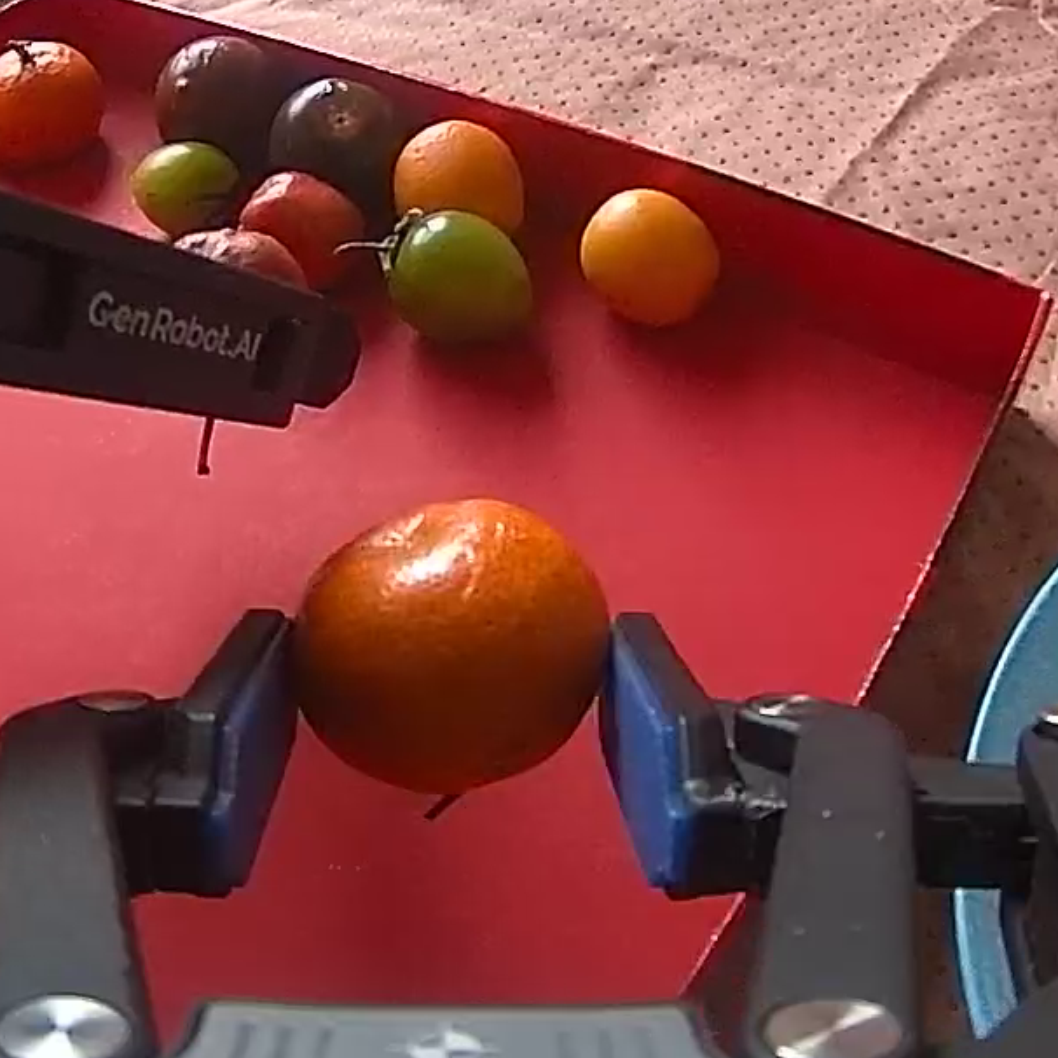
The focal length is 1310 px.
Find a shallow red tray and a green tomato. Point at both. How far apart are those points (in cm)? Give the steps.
Shallow red tray: pixel (758, 468), depth ≈ 28.0 cm
Green tomato: pixel (456, 280), depth ≈ 30.1 cm
Offset in the image plane ≈ 7.8 cm
Depth offset = 30.1 - 28.0 = 2.1 cm
Total distance = sqrt(offset in the image plane^2 + depth offset^2) = sqrt(7.8^2 + 2.1^2) = 8.1 cm
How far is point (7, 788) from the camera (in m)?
0.081
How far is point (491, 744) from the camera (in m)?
0.129
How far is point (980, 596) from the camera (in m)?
0.249
